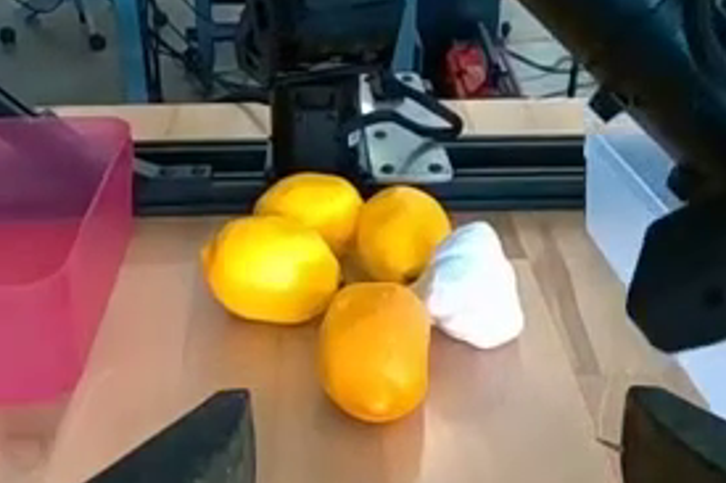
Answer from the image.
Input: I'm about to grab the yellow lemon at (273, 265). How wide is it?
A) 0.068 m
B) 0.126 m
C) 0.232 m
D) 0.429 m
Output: A
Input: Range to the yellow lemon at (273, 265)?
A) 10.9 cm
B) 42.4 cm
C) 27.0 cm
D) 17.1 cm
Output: B
